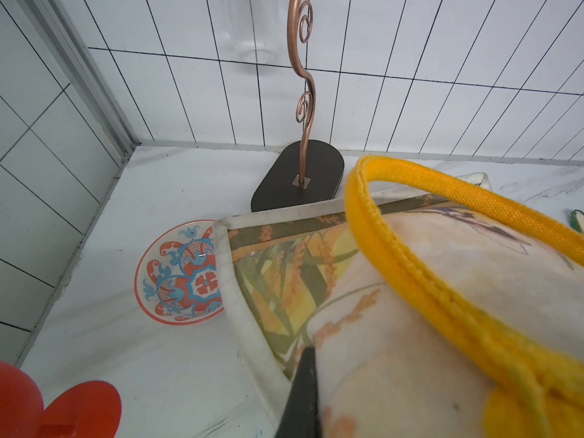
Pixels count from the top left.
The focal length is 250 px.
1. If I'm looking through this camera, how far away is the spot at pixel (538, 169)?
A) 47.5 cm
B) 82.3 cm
A
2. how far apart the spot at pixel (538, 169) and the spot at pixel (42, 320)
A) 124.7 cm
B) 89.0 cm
B
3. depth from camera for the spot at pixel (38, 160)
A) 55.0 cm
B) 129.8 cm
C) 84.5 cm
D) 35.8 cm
D
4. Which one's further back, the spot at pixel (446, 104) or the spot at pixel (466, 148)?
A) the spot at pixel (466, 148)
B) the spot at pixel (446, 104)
A
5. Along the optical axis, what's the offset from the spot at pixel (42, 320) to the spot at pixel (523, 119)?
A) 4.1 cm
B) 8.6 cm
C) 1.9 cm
B
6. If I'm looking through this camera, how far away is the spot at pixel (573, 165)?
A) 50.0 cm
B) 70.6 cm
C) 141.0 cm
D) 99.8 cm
A
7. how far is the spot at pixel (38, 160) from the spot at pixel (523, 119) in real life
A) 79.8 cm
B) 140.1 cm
A
